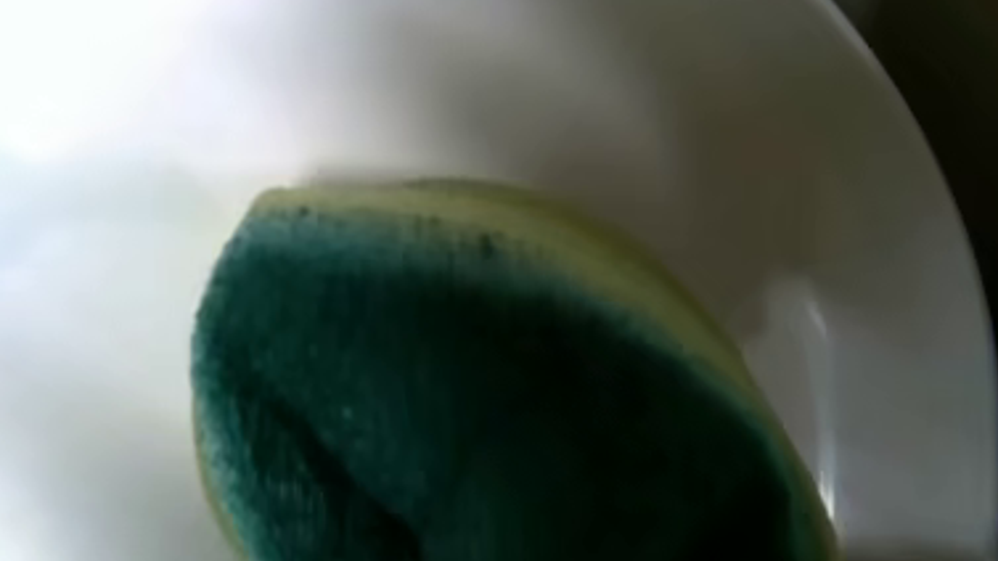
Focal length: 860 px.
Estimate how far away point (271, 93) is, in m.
0.088
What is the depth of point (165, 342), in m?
0.092
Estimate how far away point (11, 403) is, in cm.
8.9
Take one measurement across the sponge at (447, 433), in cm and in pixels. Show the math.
Actual size: about 6.6 cm
Endpoints: (211, 498), (737, 355)
Apparent size = sqrt((737 - 211)^2 + (498 - 355)^2) = 545 px
